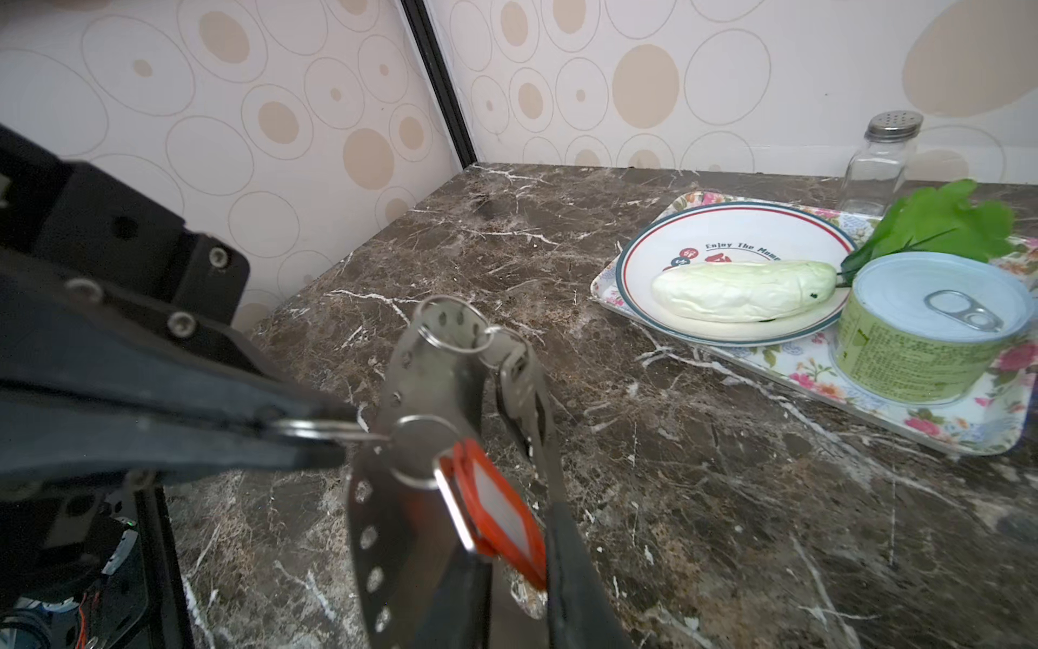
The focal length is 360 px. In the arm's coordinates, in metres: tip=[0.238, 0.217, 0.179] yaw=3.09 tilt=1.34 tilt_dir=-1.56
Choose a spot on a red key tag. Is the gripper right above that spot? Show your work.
Red key tag: pixel (496, 509)
Spot straight below the gripper: (520, 529)
Gap right in the image ≈ -0.001 m
Gap up in the image ≈ -0.002 m
Image right, in the arm's axes = (cos(yaw), sin(yaw)) = (cos(3.09), sin(3.09)) = (-0.999, 0.052)
Image up, in the arm's axes = (-sin(yaw), cos(yaw)) = (-0.052, -0.999)
Move = gap right * image right + gap up * image up = -0.001 * (-0.999, 0.052) + (-0.002) * (-0.052, -0.999) = (0.001, 0.002) m
New position = tip + move = (0.238, 0.217) + (0.001, 0.002) = (0.239, 0.219) m
Length of the move = sqrt(0.001^2 + 0.002^2) = 0.002 m
Lined up (within 0.02 m)? 0.002 < 0.02, so yes
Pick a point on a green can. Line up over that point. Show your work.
Green can: pixel (926, 325)
Spot straight below the gripper: (520, 529)
Gap right in the image ≈ 0.217 m
Gap up in the image ≈ 0.121 m
Image right, in the arm's axes = (cos(yaw), sin(yaw)) = (cos(3.09), sin(3.09)) = (-0.999, 0.052)
Image up, in the arm's axes = (-sin(yaw), cos(yaw)) = (-0.052, -0.999)
Move = gap right * image right + gap up * image up = 0.217 * (-0.999, 0.052) + 0.121 * (-0.052, -0.999) = (-0.223, -0.110) m
New position = tip + move = (0.238, 0.217) + (-0.223, -0.110) = (0.015, 0.107) m
Length of the move = sqrt((-0.223)^2 + (-0.110)^2) = 0.249 m
Lined up before the move (within 0.02 m)? 0.249 >= 0.02, so no
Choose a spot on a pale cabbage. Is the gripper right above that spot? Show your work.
Pale cabbage: pixel (741, 288)
Spot straight below the gripper: (520, 529)
Gap right in the image ≈ 0.149 m
Gap up in the image ≈ 0.195 m
Image right, in the arm's axes = (cos(yaw), sin(yaw)) = (cos(3.09), sin(3.09)) = (-0.999, 0.052)
Image up, in the arm's axes = (-sin(yaw), cos(yaw)) = (-0.052, -0.999)
Move = gap right * image right + gap up * image up = 0.149 * (-0.999, 0.052) + 0.195 * (-0.052, -0.999) = (-0.159, -0.187) m
New position = tip + move = (0.238, 0.217) + (-0.159, -0.187) = (0.079, 0.030) m
Length of the move = sqrt((-0.159)^2 + (-0.187)^2) = 0.245 m
Lined up (within 0.02 m)? 0.245 >= 0.02, so no
